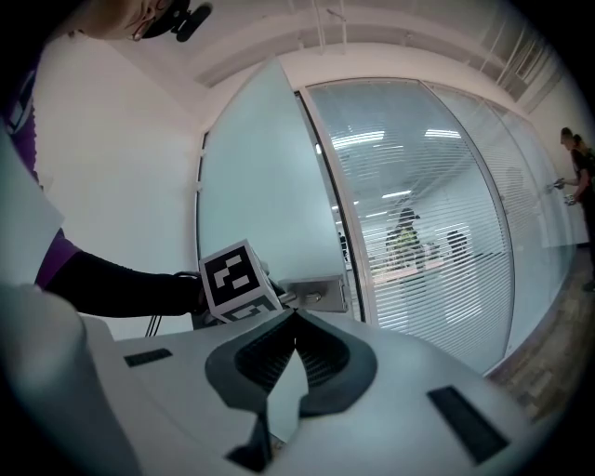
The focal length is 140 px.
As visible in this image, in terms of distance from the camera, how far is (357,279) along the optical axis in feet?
1.827

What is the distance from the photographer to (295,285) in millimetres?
304

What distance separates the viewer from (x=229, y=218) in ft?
2.424

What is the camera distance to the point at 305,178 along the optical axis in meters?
0.674

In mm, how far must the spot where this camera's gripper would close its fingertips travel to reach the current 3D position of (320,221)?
554

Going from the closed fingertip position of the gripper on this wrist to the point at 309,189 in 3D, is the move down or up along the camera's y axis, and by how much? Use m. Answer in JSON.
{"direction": "up", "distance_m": 0.290}

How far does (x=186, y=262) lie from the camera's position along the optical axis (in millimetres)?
740

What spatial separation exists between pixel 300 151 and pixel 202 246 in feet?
2.642

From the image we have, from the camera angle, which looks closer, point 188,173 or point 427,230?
point 427,230

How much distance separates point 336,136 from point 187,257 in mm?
1154

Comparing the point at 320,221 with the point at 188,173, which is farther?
the point at 188,173

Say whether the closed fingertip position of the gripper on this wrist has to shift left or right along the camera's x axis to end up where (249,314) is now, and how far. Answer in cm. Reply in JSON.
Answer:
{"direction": "left", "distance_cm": 4.7}

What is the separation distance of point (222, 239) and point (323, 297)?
0.669 meters

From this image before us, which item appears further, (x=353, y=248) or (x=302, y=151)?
(x=302, y=151)

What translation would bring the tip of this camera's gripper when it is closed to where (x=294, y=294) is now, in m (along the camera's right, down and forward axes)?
(0.001, 0.076, 0.198)

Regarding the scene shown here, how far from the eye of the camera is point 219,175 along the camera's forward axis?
0.804 meters

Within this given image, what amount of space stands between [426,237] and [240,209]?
0.941 meters

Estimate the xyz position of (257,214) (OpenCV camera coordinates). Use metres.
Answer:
(-0.200, -0.120, 0.702)

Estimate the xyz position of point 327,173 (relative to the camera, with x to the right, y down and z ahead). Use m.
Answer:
(0.154, -0.322, 0.657)

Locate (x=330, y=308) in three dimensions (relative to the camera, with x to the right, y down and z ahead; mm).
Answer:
(68, 143, 262)

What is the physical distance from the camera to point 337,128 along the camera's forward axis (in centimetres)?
67.5

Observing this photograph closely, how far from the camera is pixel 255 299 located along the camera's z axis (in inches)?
5.08

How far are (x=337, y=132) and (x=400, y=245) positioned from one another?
687 mm

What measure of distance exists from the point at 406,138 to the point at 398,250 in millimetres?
654

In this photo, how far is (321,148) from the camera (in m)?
0.679
